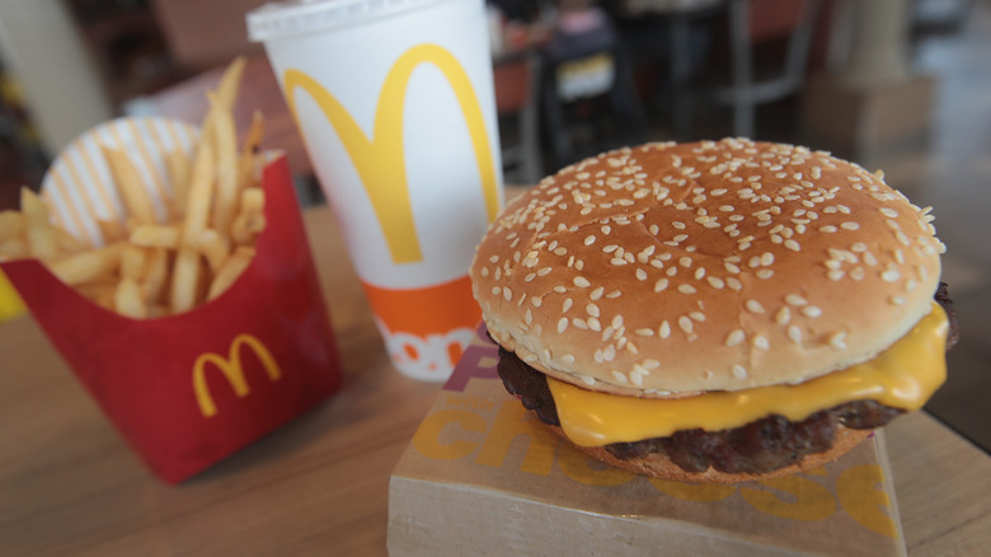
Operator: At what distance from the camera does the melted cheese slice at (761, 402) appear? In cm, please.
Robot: 14.7 cm
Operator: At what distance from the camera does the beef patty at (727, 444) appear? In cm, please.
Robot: 15.0 cm
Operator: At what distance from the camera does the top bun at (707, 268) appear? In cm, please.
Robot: 15.0 cm
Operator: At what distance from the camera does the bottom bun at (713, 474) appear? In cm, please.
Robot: 16.1 cm
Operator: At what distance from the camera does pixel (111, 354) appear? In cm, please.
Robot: 19.0 cm
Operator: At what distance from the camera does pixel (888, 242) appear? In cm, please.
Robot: 14.9 cm
